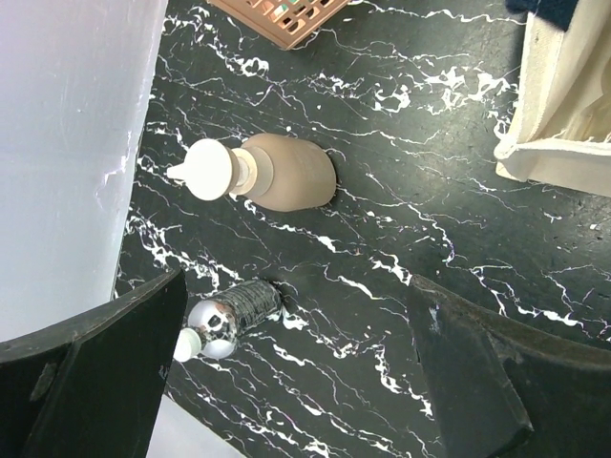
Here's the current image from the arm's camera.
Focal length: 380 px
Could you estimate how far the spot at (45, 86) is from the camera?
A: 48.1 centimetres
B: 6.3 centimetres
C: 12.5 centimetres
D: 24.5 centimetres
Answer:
A
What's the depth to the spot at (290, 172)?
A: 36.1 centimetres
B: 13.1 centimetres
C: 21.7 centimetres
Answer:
A
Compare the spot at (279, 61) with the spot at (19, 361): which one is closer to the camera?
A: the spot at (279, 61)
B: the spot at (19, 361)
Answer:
B
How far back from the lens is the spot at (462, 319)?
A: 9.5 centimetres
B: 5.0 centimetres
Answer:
A
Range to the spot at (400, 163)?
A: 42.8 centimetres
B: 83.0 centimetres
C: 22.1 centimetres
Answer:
A
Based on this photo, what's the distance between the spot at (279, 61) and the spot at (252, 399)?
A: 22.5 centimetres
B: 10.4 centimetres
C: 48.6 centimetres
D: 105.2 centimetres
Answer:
C
